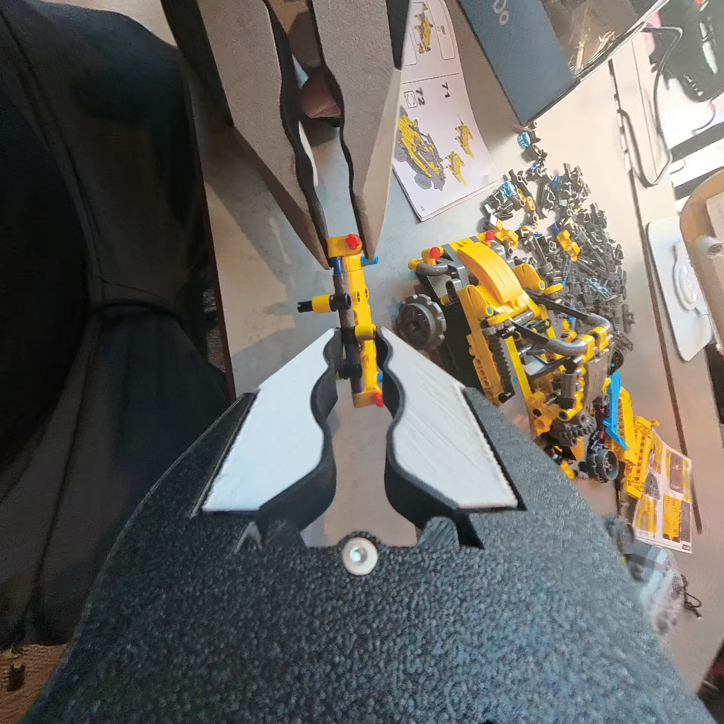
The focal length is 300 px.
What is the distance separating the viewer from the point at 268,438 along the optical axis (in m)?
0.079

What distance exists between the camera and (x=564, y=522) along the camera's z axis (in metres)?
0.061

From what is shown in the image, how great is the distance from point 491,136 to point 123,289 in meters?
0.363

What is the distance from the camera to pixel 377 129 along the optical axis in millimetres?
112

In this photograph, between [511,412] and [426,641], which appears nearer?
[426,641]

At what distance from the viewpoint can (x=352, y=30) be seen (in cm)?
10.4

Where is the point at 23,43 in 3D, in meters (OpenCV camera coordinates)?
(-0.233, -0.219, 0.209)

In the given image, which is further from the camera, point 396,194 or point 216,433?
point 396,194

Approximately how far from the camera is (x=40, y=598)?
18.9cm

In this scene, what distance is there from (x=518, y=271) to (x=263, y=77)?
0.646 feet

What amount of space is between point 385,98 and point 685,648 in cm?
66.0

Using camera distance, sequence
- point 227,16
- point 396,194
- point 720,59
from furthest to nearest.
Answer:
point 720,59, point 396,194, point 227,16

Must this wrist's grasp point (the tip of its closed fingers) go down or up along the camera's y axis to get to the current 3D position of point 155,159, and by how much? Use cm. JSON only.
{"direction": "up", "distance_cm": 15.6}

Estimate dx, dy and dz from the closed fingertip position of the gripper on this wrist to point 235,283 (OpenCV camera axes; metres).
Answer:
(-0.073, -0.031, 0.022)

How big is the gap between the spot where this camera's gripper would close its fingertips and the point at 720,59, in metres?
2.343

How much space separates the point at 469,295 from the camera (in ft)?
0.649

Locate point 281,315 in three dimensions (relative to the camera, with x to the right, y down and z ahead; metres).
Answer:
(-0.049, -0.028, 0.185)

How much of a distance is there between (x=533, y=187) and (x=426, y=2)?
189 mm

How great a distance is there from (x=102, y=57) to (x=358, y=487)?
1.252 ft

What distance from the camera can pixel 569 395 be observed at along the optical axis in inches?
6.98

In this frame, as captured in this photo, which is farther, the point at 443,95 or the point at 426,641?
the point at 443,95

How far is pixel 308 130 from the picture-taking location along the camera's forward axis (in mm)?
207

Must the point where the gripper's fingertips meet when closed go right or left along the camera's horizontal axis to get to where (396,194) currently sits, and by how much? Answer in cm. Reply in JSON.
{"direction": "right", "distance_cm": 2.8}

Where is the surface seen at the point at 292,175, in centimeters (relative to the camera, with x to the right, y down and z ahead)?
(-2.7, -7.4, 12.0)

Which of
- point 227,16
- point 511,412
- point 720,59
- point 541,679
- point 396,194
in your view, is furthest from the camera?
point 720,59

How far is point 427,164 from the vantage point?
256mm
